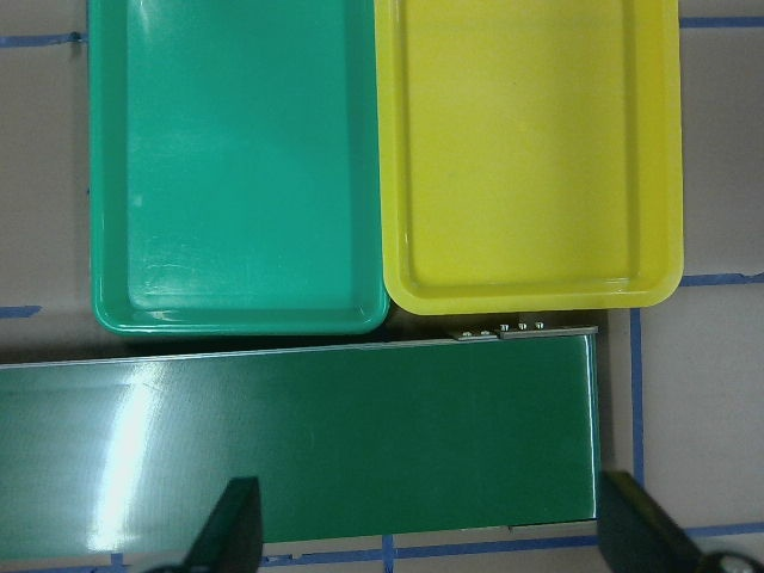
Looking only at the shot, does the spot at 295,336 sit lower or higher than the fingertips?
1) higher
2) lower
1
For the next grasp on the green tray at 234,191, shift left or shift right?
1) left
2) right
1
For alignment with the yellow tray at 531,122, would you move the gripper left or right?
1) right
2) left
1
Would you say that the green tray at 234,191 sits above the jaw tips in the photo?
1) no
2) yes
2
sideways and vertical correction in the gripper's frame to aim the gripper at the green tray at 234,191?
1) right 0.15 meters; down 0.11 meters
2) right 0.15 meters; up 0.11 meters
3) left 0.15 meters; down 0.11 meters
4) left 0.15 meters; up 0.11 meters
4
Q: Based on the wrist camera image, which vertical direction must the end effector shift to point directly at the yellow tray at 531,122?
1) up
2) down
1
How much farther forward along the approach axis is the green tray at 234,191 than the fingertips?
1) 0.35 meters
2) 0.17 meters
1
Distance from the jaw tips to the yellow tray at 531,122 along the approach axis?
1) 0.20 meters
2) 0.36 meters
2
